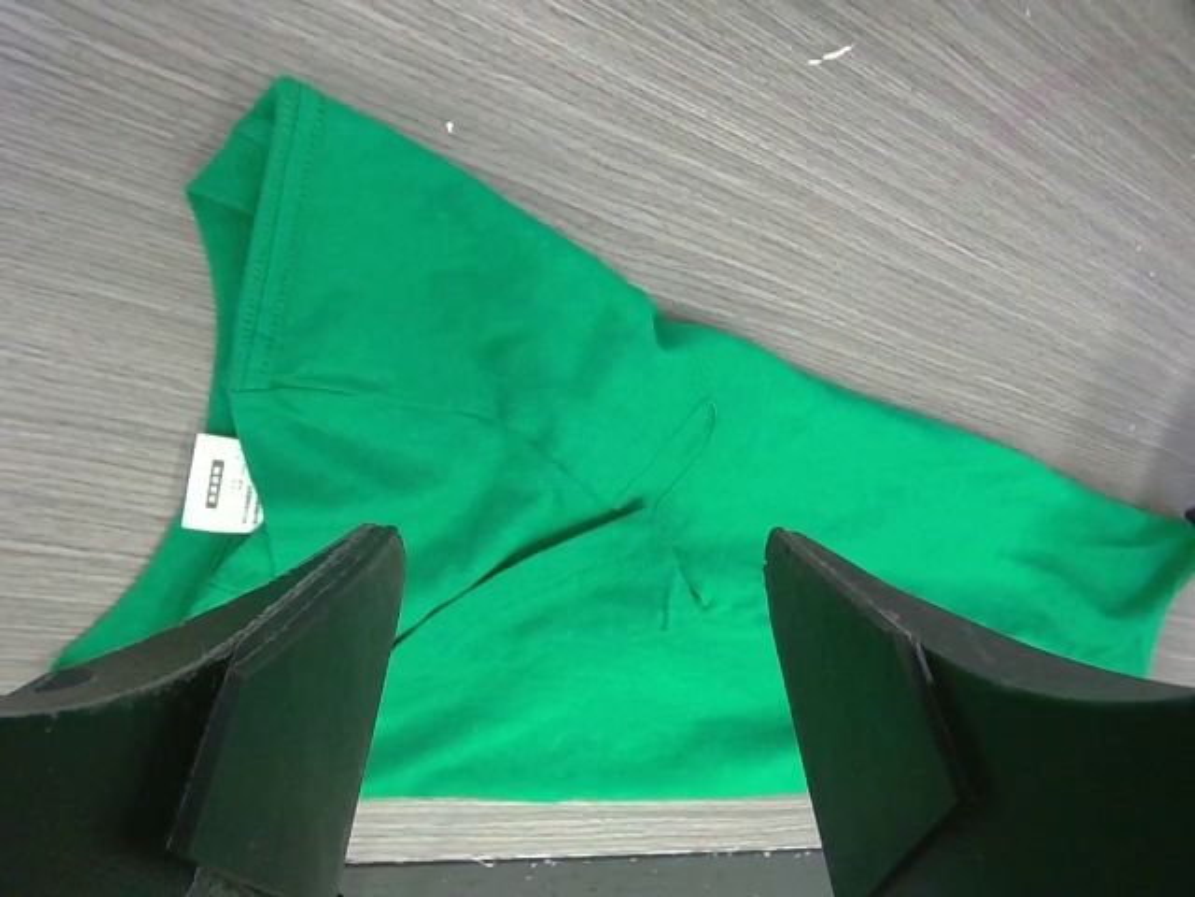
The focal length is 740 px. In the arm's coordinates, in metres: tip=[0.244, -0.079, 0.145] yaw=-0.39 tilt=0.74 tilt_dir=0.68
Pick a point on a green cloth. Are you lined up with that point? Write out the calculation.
Green cloth: at (437, 372)
Going straight down, the gripper lands at: (448, 430)
Gap right in the picture: about -0.004 m
Gap up in the picture: about 0.020 m
Picture right, in the arm's axes = (cos(yaw), sin(yaw)) = (cos(-0.39), sin(-0.39)) = (0.925, -0.380)
Picture up, in the arm's axes = (-sin(yaw), cos(yaw)) = (0.380, 0.925)
Move = gap right * picture right + gap up * picture up = -0.004 * (0.925, -0.380) + 0.020 * (0.380, 0.925) = (0.004, 0.020) m
Target = tip + move = (0.244, -0.079) + (0.004, 0.020) = (0.248, -0.059) m
Length of the move = sqrt(0.004^2 + 0.020^2) = 0.02040 m
Lined up (within 0.02 m)? 0.02040 >= 0.02, so no
